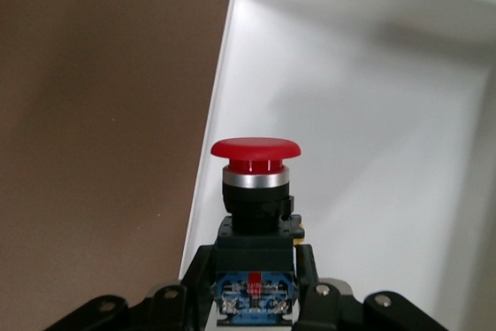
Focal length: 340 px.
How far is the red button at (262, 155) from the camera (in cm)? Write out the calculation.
Actual span ~ 3.3 cm
Endpoints: (217, 155), (297, 155)
Span in the image = 297 - 217 = 80 px
Depth = focal length * actual span / span in the image = 340 * 3.3 / 80 = 14.0 cm
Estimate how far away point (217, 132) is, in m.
0.213
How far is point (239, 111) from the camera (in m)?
0.213
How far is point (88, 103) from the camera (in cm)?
34.9
